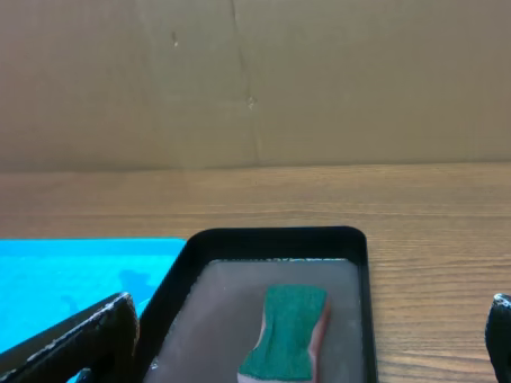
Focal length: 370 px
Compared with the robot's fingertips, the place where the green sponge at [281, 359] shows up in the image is lower.
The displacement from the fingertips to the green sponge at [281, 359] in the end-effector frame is 2.1 centimeters to the left, 15.7 centimeters down and 11.3 centimeters forward.
